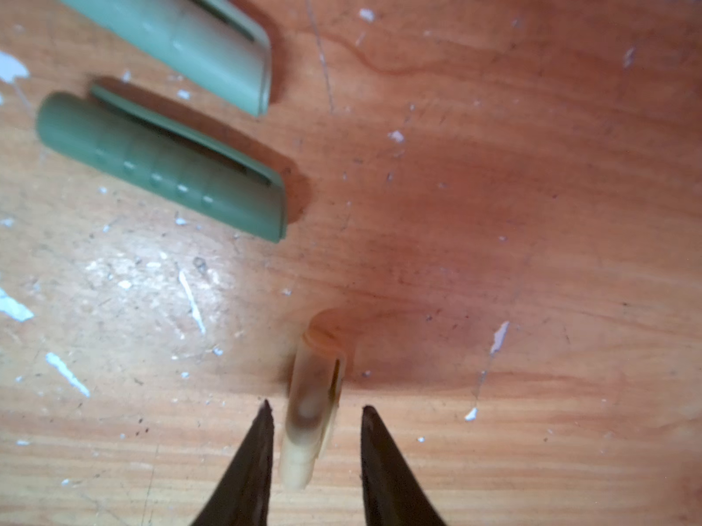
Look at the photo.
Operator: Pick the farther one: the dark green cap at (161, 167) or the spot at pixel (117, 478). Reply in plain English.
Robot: In this photo, of the dark green cap at (161, 167) and the spot at pixel (117, 478), the more distant one is the spot at pixel (117, 478).
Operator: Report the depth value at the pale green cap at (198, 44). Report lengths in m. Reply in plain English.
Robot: The depth at the pale green cap at (198, 44) is 0.057 metres.
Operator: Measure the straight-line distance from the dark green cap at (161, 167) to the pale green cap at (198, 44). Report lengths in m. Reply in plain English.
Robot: The pale green cap at (198, 44) lies at a distance from the dark green cap at (161, 167) of about 0.026 metres.
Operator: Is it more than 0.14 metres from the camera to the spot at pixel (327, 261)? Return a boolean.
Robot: false
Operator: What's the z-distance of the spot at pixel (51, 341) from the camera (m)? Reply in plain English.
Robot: Seen from the camera, the spot at pixel (51, 341) lies at a depth of 0.085 metres.
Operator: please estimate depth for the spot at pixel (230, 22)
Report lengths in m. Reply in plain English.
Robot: The spot at pixel (230, 22) lies at roughly 0.062 metres from the camera.
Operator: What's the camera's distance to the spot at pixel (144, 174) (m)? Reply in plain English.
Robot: Looking through the camera, the spot at pixel (144, 174) is about 0.063 metres away.
